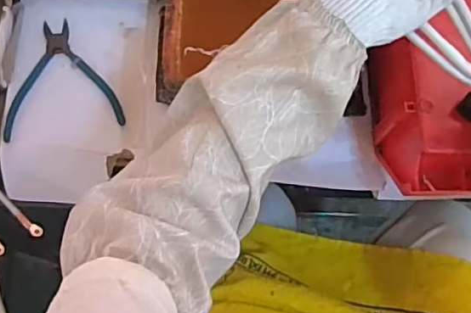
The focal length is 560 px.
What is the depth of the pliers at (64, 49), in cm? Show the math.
Edge pixels: (4, 117), (126, 117)
Actual size across the view ≈ 13.5 cm
Size in pixels = 126 - 4 = 122 px
Distance = focal length * actual size / size in pixels = 560 * 13.5 / 122 = 62.0 cm
